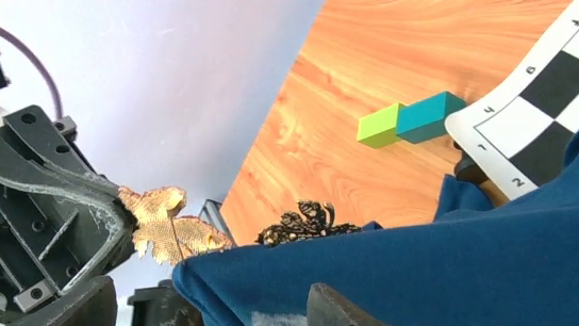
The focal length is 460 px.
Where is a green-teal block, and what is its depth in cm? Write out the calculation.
Location: (423, 116)
Endpoints: (423, 100), (437, 135)
Size in the image = sqrt((437 - 423)^2 + (135 - 100)^2) = 38 px
True size: about 3.1 cm
Depth = focal length * true size / size in the image = 460 * 3.1 / 38 = 37.5 cm
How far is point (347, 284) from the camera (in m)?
0.173
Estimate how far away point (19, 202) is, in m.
0.240
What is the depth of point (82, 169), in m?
0.221
